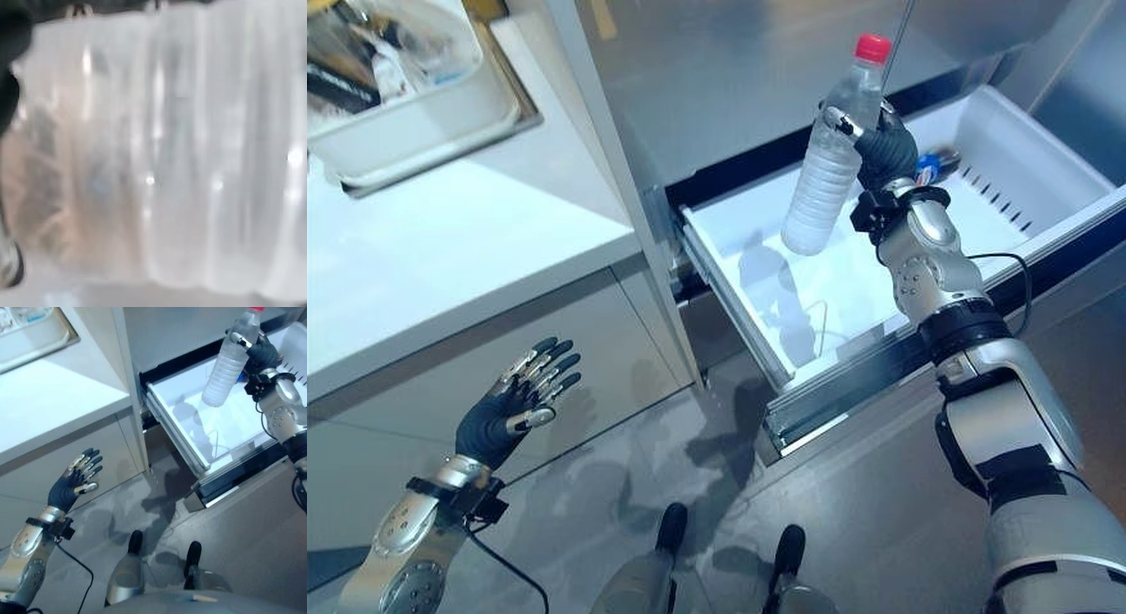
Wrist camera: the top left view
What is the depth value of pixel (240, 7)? 4.7 inches
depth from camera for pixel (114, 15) 3.9 inches
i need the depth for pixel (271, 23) 4.6 inches
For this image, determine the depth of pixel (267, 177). 4.4 inches
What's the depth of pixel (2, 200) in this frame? 3.5 inches
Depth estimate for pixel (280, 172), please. 4.4 inches
